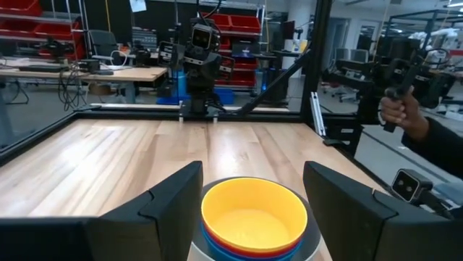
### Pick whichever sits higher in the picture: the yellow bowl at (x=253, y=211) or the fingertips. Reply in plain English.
In the picture, the fingertips appear higher than the yellow bowl at (x=253, y=211).

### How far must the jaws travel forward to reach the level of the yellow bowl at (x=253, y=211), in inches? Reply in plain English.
To be level with the yellow bowl at (x=253, y=211), the gripper must still advance 6.3 in.

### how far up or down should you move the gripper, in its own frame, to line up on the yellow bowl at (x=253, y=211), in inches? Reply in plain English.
The up/down offset of the yellow bowl at (x=253, y=211) from the tool axis, in the tool frame, is 5.9 in down.

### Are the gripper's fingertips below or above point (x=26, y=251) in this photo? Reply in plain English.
In the photo, the gripper's fingertips are above point (x=26, y=251).

